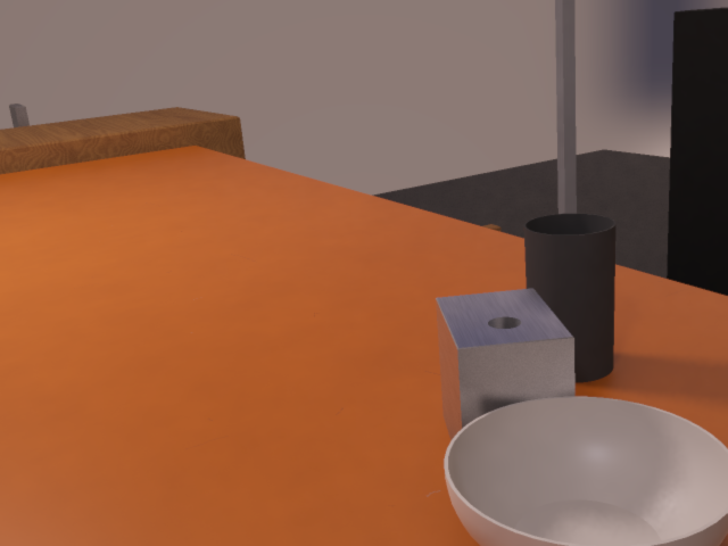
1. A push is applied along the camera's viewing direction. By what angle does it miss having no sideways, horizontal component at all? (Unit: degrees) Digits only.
73
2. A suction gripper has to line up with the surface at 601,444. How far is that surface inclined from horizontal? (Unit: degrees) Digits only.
58
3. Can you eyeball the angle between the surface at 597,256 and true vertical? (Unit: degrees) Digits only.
1
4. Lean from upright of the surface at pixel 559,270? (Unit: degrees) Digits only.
1
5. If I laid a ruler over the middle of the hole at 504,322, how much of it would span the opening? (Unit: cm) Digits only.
1.5
